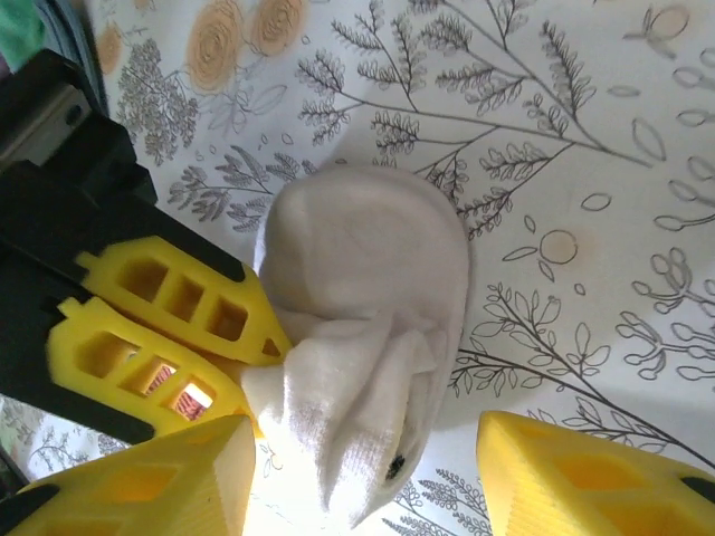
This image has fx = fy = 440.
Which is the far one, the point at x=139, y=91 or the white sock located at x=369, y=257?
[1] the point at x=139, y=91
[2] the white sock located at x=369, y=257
[1]
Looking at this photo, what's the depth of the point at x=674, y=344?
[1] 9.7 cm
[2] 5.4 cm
[1]
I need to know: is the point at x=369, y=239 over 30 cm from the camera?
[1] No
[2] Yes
[1]
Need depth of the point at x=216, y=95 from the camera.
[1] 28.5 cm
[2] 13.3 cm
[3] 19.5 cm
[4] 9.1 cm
[3]
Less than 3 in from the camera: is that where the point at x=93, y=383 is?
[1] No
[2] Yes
[1]
